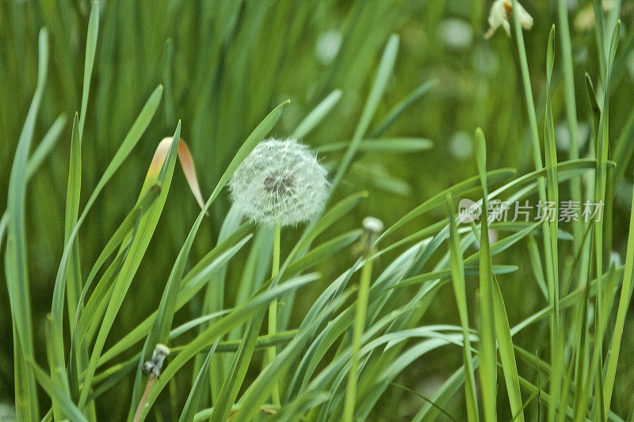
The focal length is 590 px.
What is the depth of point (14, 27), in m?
0.303
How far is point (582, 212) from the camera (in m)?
0.304
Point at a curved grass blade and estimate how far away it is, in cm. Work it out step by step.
Pixel: (135, 252)
Endpoints: (78, 404), (178, 122)
Size in the image = sqrt((178 - 78)^2 + (404 - 122)^2) = 299 px
Physical size ≈ 12.3 cm
Distance = focal length * physical size / size in the image = 590 * 12.3 / 299 = 24.3 cm
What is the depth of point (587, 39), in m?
0.329
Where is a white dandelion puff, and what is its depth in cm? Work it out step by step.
Pixel: (280, 184)
Endpoints: (229, 185), (329, 183)
Size in the image = sqrt((329 - 229)^2 + (185 - 183)^2) = 100 px
Physical size ≈ 4.7 cm
Distance = focal length * physical size / size in the image = 590 * 4.7 / 100 = 27.7 cm
